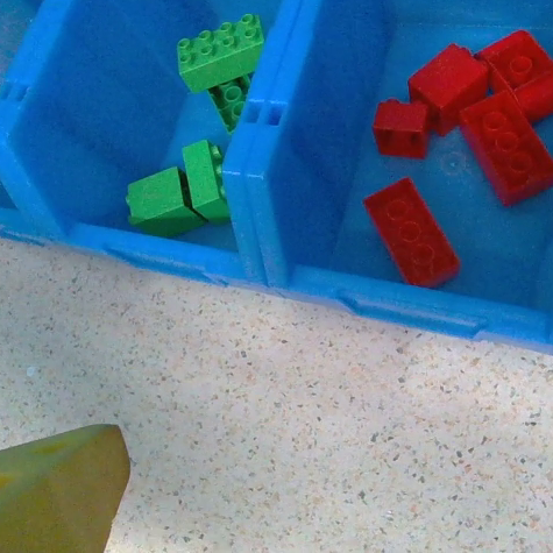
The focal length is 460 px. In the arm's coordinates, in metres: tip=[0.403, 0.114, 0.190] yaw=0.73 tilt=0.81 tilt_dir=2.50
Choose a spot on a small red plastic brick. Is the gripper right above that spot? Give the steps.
Small red plastic brick: at (422, 253)
Spot straight below the gripper: (414, 438)
Offset right in the picture ≈ 0.012 m
Offset up in the picture ≈ 0.101 m
Picture right, in the arm's axes = (cos(yaw), sin(yaw)) = (cos(0.73), sin(0.73)) = (0.745, 0.667)
Picture up, in the arm's axes = (-sin(yaw), cos(yaw)) = (-0.667, 0.745)
Move = offset right × picture right + offset up × picture up = 0.012 × (0.745, 0.667) + 0.101 × (-0.667, 0.745) = (-0.058, 0.083) m
Goal = tip + move = (0.403, 0.114) + (-0.058, 0.083) = (0.345, 0.197) m
Length of the move = √((-0.058)² + 0.083²) = 0.101 m
Lined up (within 0.02 m)? 0.101 ≥ 0.02, so no
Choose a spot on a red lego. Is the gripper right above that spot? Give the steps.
Red lego: at (453, 82)
Spot straight below the gripper: (414, 438)
Offset right in the picture ≈ 0.039 m
Offset up in the picture ≈ 0.205 m
Picture right, in the arm's axes = (cos(yaw), sin(yaw)) = (cos(0.73), sin(0.73)) = (0.745, 0.667)
Picture up, in the arm's axes = (-sin(yaw), cos(yaw)) = (-0.667, 0.745)
Move = offset right × picture right + offset up × picture up = 0.039 × (0.745, 0.667) + 0.205 × (-0.667, 0.745) = (-0.108, 0.179) m
Goal = tip + move = (0.403, 0.114) + (-0.108, 0.179) = (0.295, 0.293) m
Length of the move = √((-0.108)² + 0.179²) = 0.209 m
Lined up (within 0.02 m)? 0.209 ≥ 0.02, so no
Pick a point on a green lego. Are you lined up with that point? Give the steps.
Green lego: at (222, 55)
Spot straight below the gripper: (414, 438)
Offset right in the picture ≈ -0.111 m
Offset up in the picture ≈ 0.247 m
Picture right, in the arm's axes = (cos(yaw), sin(yaw)) = (cos(0.73), sin(0.73)) = (0.745, 0.667)
Picture up, in the arm's axes = (-sin(yaw), cos(yaw)) = (-0.667, 0.745)
Move = offset right × picture right + offset up × picture up = -0.111 × (0.745, 0.667) + 0.247 × (-0.667, 0.745) = (-0.247, 0.110) m
Goal = tip + move = (0.403, 0.114) + (-0.247, 0.110) = (0.156, 0.224) m
Length of the move = √((-0.247)² + 0.110²) = 0.270 m
Lined up (within 0.02 m)? 0.270 ≥ 0.02, so no
